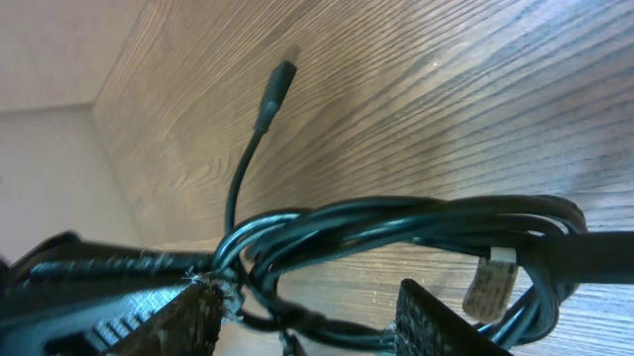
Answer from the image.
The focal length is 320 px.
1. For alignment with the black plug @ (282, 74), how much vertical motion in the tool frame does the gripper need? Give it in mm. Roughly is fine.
30 mm up.
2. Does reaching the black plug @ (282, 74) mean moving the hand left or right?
Left.
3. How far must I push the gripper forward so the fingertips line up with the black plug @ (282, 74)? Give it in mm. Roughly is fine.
Around 268 mm.
